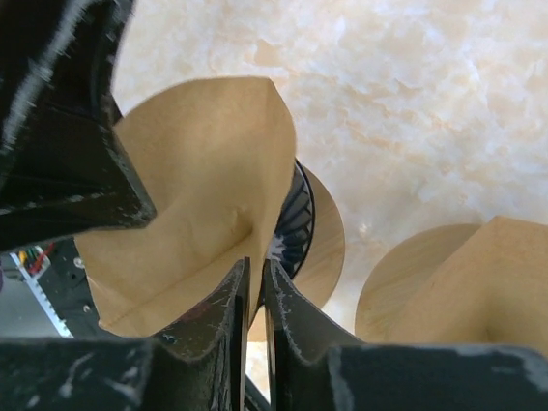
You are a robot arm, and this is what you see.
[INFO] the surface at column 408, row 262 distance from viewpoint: 212 millimetres
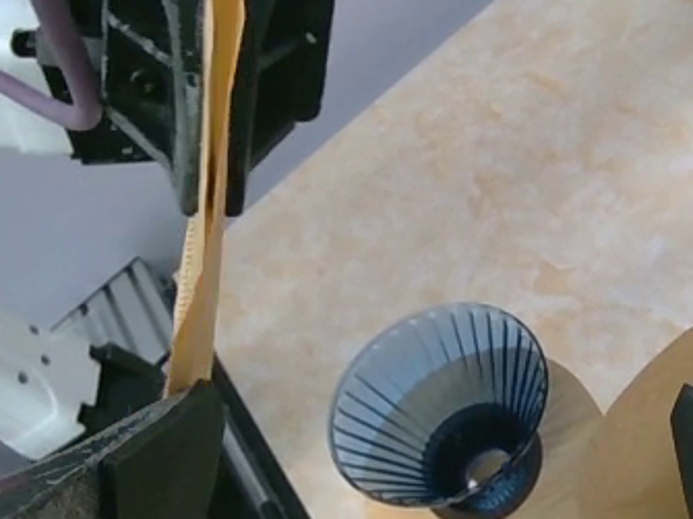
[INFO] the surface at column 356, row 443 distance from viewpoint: 340 millimetres
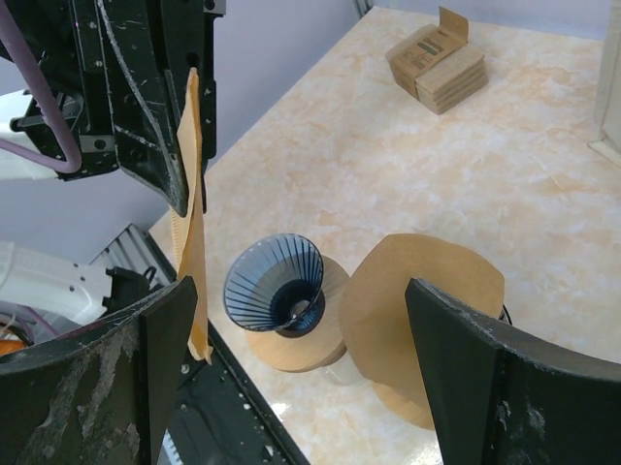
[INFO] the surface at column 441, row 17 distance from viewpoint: 630 millimetres
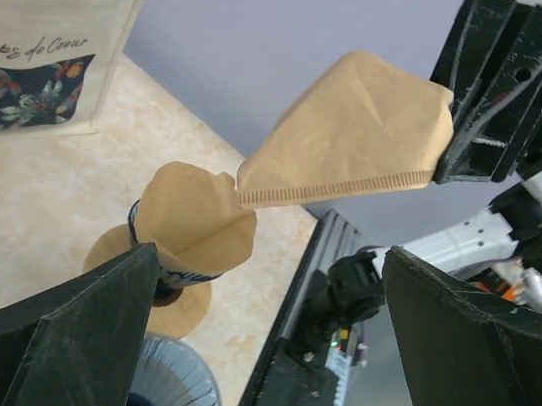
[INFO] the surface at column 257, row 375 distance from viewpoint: 527 millimetres
